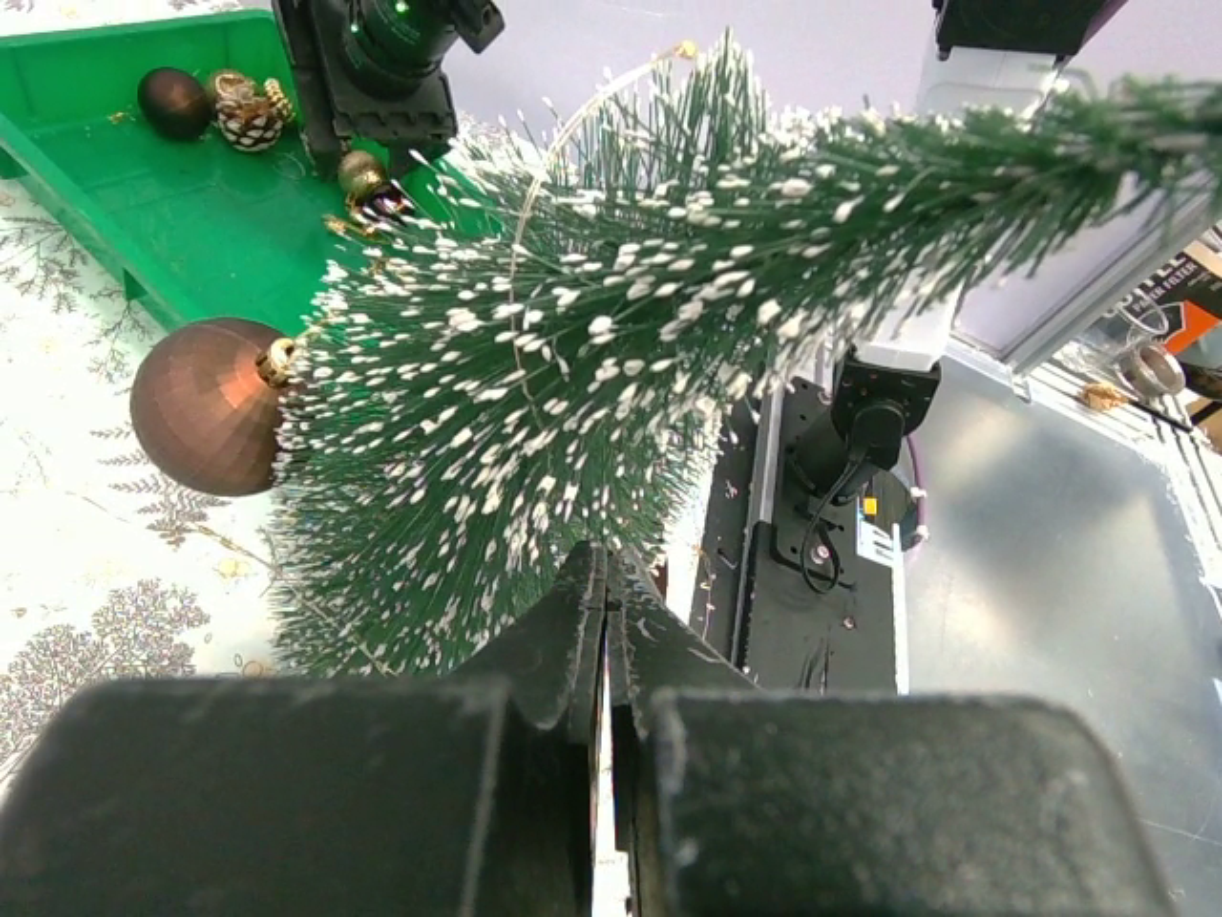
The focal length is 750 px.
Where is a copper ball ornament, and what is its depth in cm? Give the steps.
Location: (172, 100)
Edge pixels: (152, 126), (197, 81)
Size in pixels = √((197 − 152)² + (126 − 81)²) = 64 px
True size ≈ 4.6 cm
Depth = focal length × true size / size in pixels = 750 × 4.6 / 64 = 53.9 cm
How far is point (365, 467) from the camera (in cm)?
17.2
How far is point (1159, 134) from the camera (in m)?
0.100
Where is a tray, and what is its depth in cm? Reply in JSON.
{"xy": [205, 228], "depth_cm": 52.5}
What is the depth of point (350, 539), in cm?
18.3
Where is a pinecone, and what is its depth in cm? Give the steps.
Location: (249, 123)
Edge pixels: (250, 98), (250, 151)
Size in pixels = 151 − 98 = 53 px
True size ≈ 3.9 cm
Depth = focal length × true size / size in pixels = 750 × 3.9 / 53 = 55.2 cm
